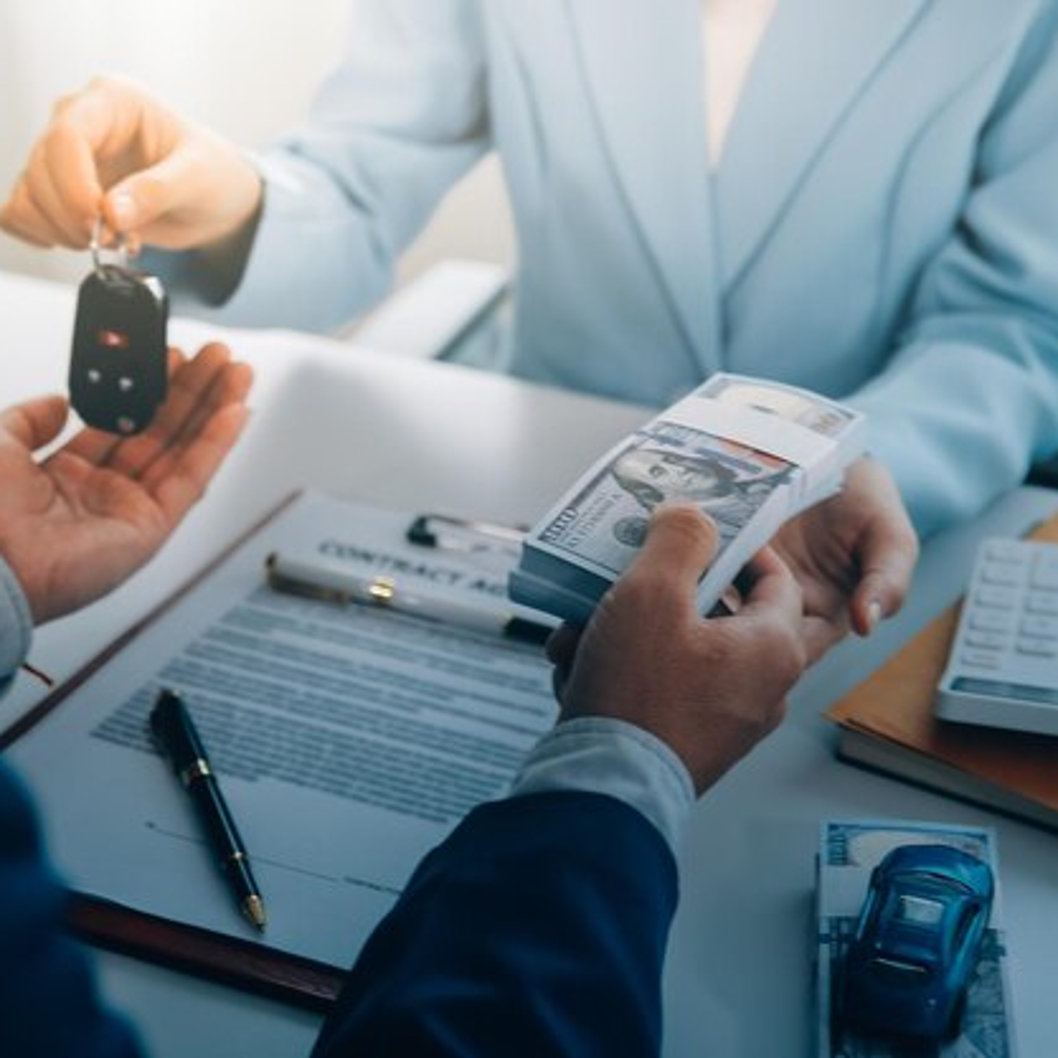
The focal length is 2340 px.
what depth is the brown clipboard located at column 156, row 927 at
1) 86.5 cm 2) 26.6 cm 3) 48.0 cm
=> 1
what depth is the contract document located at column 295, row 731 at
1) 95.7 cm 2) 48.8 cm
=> 1
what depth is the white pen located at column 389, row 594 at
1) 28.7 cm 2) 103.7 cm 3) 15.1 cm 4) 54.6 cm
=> 2
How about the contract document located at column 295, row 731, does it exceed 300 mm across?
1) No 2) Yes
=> 1
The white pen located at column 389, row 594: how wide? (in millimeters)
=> 14 mm
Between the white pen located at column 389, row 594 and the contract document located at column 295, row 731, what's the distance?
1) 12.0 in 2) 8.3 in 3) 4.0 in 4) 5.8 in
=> 3
